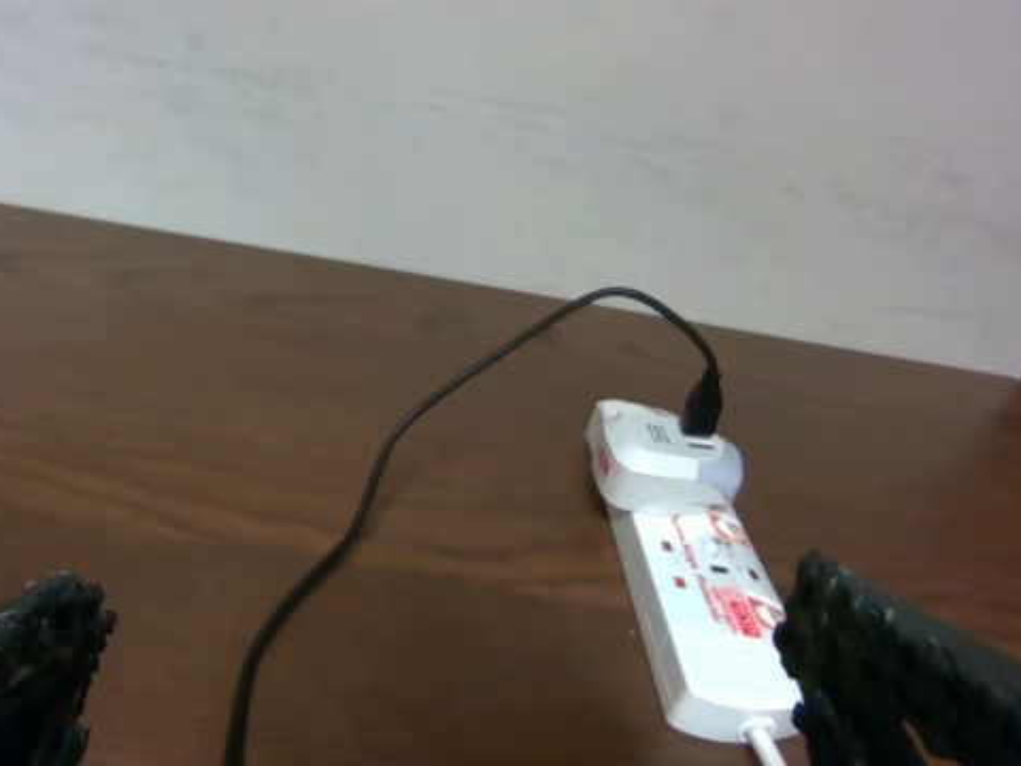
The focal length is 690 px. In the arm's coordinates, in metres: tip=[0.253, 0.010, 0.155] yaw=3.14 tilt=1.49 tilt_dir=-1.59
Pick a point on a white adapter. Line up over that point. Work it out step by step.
White adapter: at (668, 475)
Spot straight below the gripper: below the image
Error right in the image ≈ 0.136 m
Error up in the image ≈ 0.205 m
Image right, in the arm's axes = (cos(yaw), sin(yaw)) = (cos(3.14), sin(3.14)) = (-1.000, 0.002)
Image up, in the arm's axes = (-sin(yaw), cos(yaw)) = (-0.002, -1.000)
Move = error right · image right + error up · image up = 0.136 · (-1.000, 0.002) + 0.205 · (-0.002, -1.000) = (-0.136, -0.205) m
New position = tip + move = (0.253, 0.010) + (-0.136, -0.205) = (0.117, -0.195) m
Length of the move = √((-0.136)² + (-0.205)²) = 0.246 m
Lined up to begin with (within 0.02 m)? 0.246 ≥ 0.02, so no
